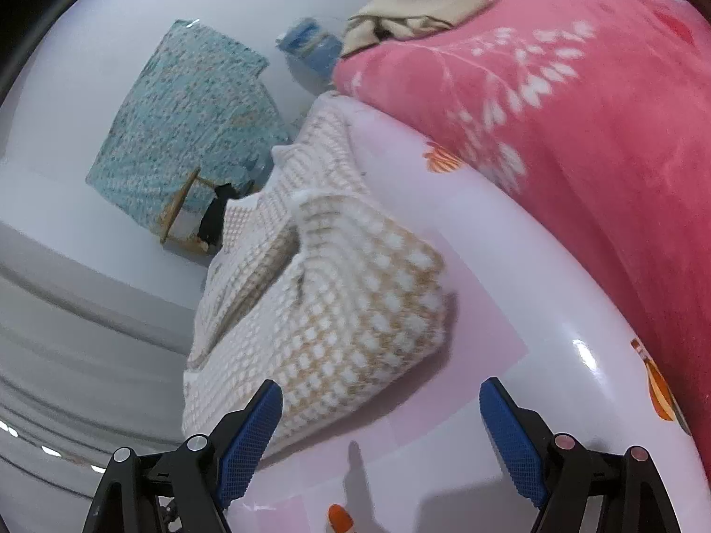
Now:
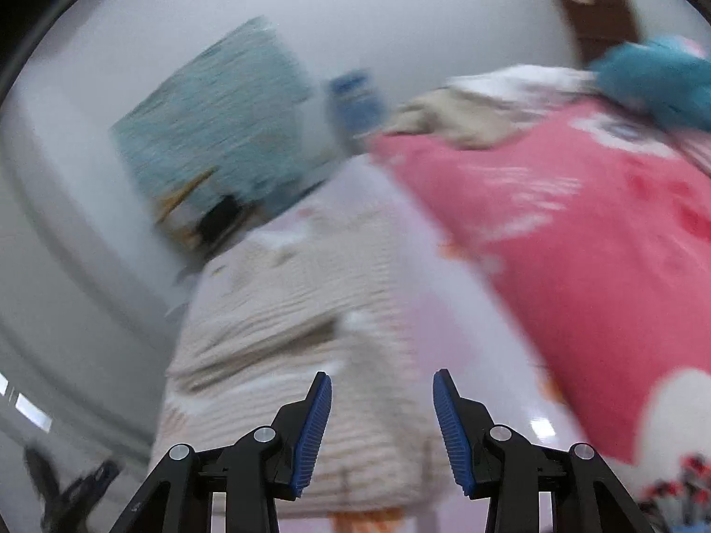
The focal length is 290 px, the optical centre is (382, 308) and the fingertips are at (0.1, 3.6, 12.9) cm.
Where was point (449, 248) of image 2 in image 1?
[441, 157]
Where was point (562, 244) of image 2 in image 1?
[612, 101]
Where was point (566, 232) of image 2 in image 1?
[610, 84]
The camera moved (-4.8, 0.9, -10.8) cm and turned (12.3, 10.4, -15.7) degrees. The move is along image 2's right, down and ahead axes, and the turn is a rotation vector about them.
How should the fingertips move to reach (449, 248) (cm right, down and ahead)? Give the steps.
In image 1: (441, 157)
Lens distortion: too large to triangulate
Depth: about 32.1 cm
Right of the camera: about 7.7 cm
Down from the camera: about -6.8 cm
Offset = (right, down, depth) - fingertips = (7.7, -6.8, 32.1) - (0.1, 3.6, 12.9) = (7.6, -10.4, 19.2) cm
Between the fingers? no
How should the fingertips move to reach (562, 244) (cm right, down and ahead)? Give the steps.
In image 1: (612, 101)
Lens distortion: too large to triangulate
Depth: about 22.4 cm
Right of the camera: about 16.5 cm
Down from the camera: about -5.9 cm
Offset = (right, down, depth) - fingertips = (16.5, -5.9, 22.4) - (0.1, 3.6, 12.9) = (16.4, -9.5, 9.5) cm
Between the fingers? no
